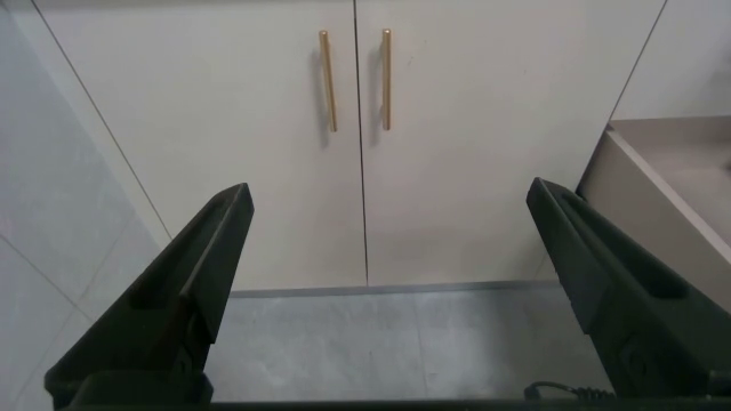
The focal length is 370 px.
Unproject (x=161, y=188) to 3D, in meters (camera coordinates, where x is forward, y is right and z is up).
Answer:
(0.687, -0.378, 0.037)

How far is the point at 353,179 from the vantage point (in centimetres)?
68.1

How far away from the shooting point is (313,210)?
73.6cm

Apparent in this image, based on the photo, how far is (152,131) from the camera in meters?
0.602

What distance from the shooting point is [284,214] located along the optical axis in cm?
73.9

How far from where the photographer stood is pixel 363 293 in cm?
104.5

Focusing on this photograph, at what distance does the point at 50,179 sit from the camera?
0.566 metres

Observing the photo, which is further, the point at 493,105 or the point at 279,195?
the point at 279,195

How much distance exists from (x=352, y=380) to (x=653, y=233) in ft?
2.233

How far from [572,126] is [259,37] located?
0.512m

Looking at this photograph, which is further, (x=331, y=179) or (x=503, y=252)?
(x=503, y=252)

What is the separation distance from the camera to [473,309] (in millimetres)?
1005

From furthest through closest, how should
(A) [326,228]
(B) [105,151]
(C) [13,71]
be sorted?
(A) [326,228], (B) [105,151], (C) [13,71]

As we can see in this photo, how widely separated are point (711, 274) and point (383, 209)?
1.619 ft

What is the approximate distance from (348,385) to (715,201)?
0.876m

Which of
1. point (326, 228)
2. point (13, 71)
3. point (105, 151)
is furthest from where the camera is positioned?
point (326, 228)

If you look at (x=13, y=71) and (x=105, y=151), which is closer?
(x=13, y=71)

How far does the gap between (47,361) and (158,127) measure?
40.0 cm

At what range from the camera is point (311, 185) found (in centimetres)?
69.0

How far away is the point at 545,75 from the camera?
0.549m

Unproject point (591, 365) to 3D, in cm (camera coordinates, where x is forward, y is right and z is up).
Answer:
(88.6, 55.1, -38.2)

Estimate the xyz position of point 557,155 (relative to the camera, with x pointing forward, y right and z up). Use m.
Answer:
(0.657, 0.346, 0.095)

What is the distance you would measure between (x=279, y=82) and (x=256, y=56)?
4.7cm
